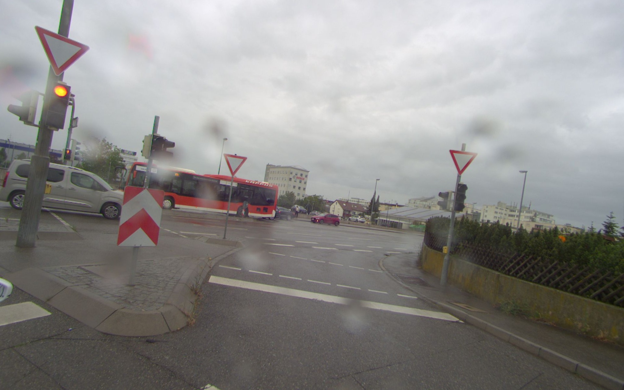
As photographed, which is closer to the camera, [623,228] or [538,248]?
[538,248]

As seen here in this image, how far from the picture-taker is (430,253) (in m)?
12.5

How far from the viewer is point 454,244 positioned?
10999 mm

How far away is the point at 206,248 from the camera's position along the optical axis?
10152 millimetres

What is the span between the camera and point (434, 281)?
35.1 ft

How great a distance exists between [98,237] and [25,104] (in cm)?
379

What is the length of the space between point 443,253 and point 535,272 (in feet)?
14.6

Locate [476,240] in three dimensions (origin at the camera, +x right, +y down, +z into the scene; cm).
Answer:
(512, 112, 1009)

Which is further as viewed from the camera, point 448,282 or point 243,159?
point 243,159

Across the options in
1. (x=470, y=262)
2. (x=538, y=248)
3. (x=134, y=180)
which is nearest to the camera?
(x=538, y=248)

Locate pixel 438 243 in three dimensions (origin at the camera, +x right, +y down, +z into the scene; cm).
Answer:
(487, 150, 1245)

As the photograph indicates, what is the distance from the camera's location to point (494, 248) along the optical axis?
8.65m

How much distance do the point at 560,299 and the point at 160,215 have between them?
24.9ft

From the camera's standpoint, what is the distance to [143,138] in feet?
27.3

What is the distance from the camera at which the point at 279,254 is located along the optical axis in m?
10.9

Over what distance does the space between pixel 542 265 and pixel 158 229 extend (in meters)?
7.71

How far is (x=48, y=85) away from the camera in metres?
6.07

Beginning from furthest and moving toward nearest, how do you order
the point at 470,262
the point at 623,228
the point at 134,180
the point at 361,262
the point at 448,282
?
the point at 623,228
the point at 134,180
the point at 361,262
the point at 448,282
the point at 470,262

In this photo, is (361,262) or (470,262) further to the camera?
(361,262)

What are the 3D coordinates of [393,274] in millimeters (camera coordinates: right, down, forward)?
(2780, 2351, 11156)

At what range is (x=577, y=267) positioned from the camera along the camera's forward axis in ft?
20.9

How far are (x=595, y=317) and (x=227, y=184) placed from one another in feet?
76.5

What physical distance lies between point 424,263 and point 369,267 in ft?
8.68
